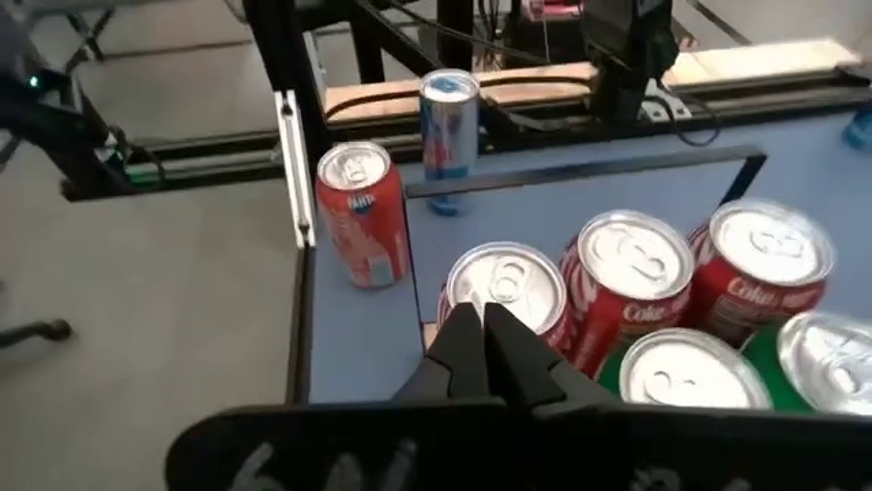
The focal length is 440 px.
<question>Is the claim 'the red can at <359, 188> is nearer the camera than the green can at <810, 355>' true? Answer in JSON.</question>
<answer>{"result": "no"}</answer>
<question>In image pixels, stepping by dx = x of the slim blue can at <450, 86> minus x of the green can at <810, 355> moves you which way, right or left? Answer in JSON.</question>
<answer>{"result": "left"}</answer>
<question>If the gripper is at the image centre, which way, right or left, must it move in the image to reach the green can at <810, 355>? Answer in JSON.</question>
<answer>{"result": "right"}</answer>
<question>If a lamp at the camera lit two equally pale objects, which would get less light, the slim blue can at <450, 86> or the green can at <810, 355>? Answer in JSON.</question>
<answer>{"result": "the slim blue can"}</answer>
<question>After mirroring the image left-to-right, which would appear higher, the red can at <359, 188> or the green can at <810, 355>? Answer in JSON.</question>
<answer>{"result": "the red can"}</answer>
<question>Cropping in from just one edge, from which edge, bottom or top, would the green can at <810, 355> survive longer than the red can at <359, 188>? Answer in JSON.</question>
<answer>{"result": "top"}</answer>
